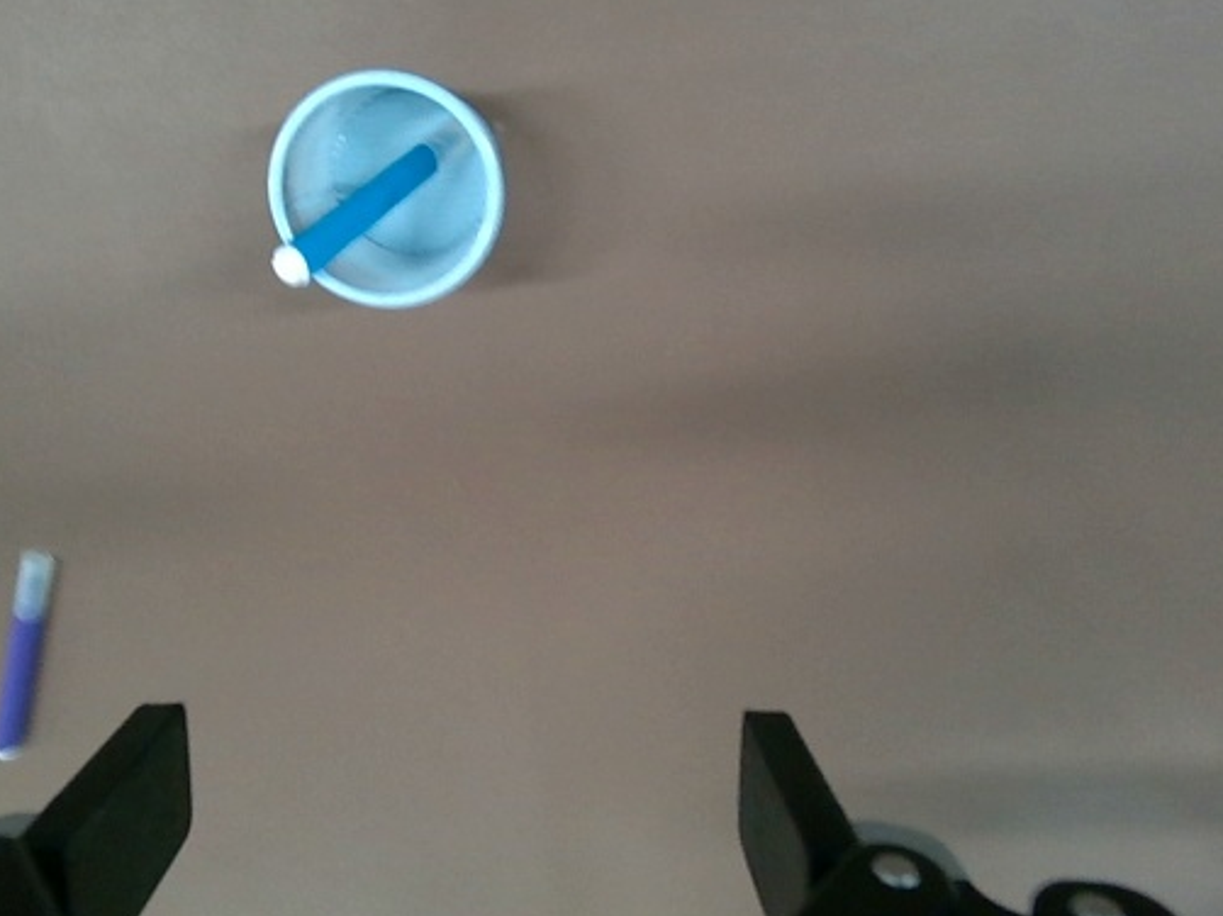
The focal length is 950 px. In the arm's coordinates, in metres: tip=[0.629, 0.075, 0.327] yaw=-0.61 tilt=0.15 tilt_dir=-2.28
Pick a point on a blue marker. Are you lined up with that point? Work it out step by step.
Blue marker: pixel (35, 578)
Going straight down, the gripper lands at: (518, 336)
Offset right in the picture ~ -0.269 m
Offset up in the picture ~ -0.133 m
Picture right, in the arm's axes = (cos(yaw), sin(yaw)) = (cos(-0.61), sin(-0.61)) = (0.820, -0.573)
Picture up, in the arm's axes = (-sin(yaw), cos(yaw)) = (0.573, 0.820)
Move = offset right * picture right + offset up * picture up = -0.269 * (0.820, -0.573) + (-0.133) * (0.573, 0.820) = (-0.297, 0.045) m
Goal = tip + move = (0.629, 0.075) + (-0.297, 0.045) = (0.332, 0.120) m
Length of the move = sqrt((-0.297)**2 + 0.045**2) = 0.300 m
Lined up (within 0.02 m)? 0.300 >= 0.02, so no
